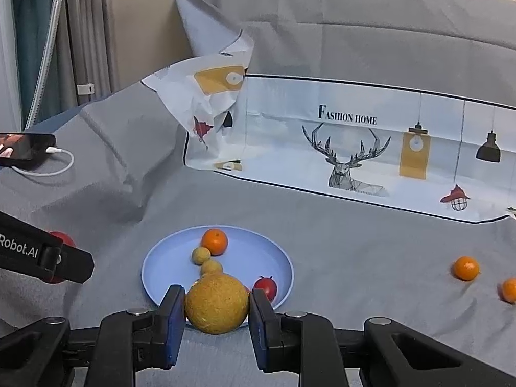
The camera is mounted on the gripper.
Q1. Is the round yellow-brown fruit at (216, 298) farther from the camera than the plate, or is it the other way around?
A1. The plate.

Q2. What's the length of the vector from the smaller yellow fruit at (202, 255) to the orange at (512, 289)?
A2. Approx. 45.9cm.

Q3. The round yellow-brown fruit at (216, 298): how wide?
A3. Approx. 2.1cm.

